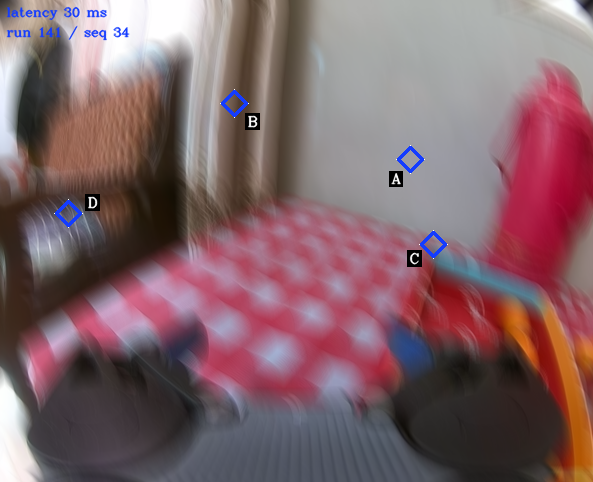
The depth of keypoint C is 18.2 in.
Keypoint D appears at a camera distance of 28.8 in.
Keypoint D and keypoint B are 29.5 in apart.
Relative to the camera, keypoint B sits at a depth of 19.3 in.
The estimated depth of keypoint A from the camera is 18.8 in.
